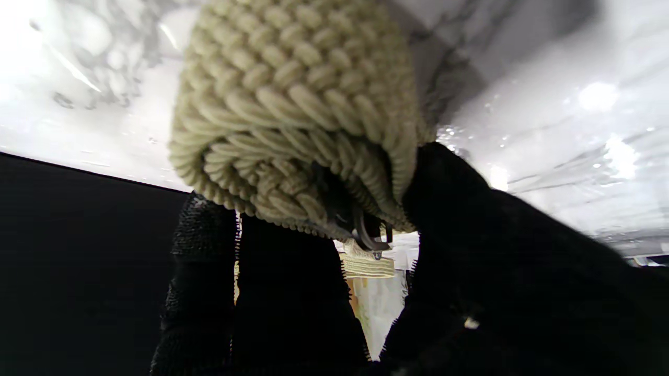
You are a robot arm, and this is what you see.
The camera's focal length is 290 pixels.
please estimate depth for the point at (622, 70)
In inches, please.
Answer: 3.1 in
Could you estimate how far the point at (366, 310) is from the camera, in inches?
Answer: 46.2 in
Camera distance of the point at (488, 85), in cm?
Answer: 8.5 cm
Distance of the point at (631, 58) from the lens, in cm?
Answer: 7.5 cm
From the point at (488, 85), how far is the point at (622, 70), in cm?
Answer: 3.6 cm
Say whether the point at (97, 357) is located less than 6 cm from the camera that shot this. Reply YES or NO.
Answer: NO
